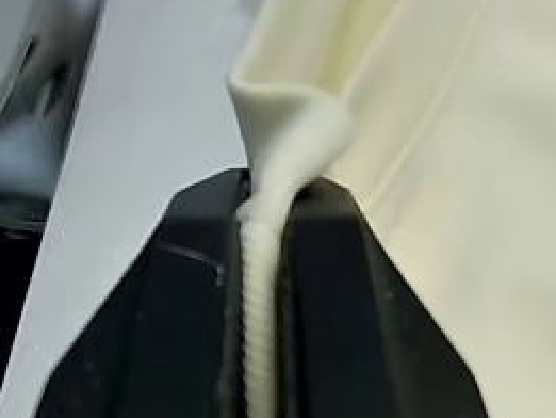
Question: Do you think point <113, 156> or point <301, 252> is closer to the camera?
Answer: point <301, 252>

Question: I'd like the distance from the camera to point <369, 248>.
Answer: around 2.8 inches

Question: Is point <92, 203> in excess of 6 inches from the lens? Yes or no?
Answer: yes

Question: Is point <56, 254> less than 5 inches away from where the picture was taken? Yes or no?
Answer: no

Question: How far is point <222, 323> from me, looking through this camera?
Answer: around 2.5 inches

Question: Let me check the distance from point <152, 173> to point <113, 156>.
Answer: around 0.7 inches

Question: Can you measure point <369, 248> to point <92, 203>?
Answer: around 7.0 inches

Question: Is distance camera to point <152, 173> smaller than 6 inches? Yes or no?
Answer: no

